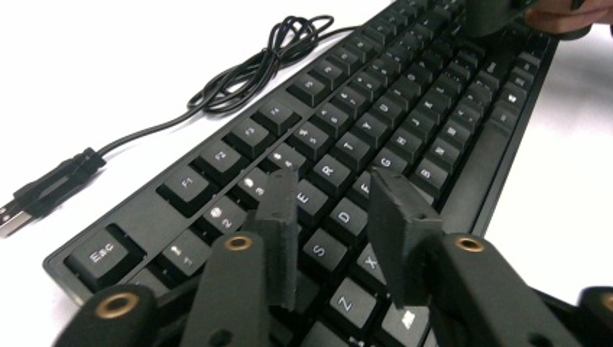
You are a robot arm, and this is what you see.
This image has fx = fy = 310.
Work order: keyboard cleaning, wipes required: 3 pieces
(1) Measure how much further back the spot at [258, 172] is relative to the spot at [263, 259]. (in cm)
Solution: 6.8 cm
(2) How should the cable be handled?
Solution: Gently, without yanking or sharply bending it.
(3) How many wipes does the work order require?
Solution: The work order requires 3 wipes.
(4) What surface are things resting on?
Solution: A plain white surface.
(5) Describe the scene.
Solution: A black wired computer keyboard lies diagonally on a white surface, with its cable bundled behind it and a USB connector at the left. Dark gripper fingers reach in from the bottom of the view. At the top right, another dark object and part of what looks like a hand are partly visible.
